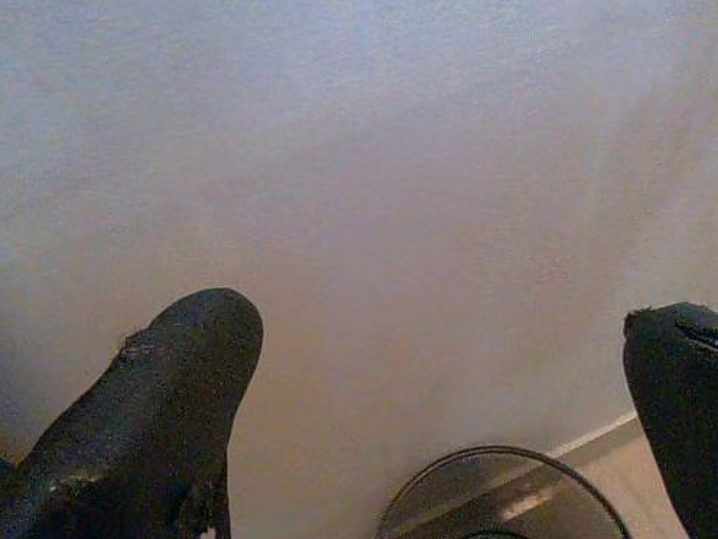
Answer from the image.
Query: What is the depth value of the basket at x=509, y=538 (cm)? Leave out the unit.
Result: 76.9
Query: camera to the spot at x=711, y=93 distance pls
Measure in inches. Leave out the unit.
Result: 15.5
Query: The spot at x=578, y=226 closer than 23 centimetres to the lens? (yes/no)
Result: No
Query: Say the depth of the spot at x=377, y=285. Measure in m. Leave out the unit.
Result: 0.404
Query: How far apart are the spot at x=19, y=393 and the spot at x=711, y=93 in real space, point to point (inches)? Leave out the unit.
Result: 18.7
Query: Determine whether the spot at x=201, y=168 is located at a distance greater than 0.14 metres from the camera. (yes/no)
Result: Yes
